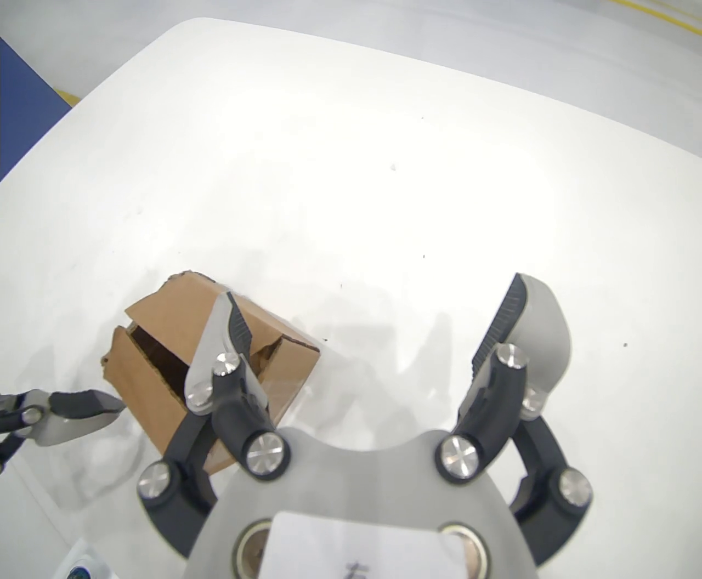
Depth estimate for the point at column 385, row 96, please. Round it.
32 centimetres
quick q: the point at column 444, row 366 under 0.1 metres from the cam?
no
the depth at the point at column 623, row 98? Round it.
120 centimetres
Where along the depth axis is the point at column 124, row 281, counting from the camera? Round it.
25 centimetres
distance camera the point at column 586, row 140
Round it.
27 centimetres
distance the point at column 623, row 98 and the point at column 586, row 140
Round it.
156 centimetres
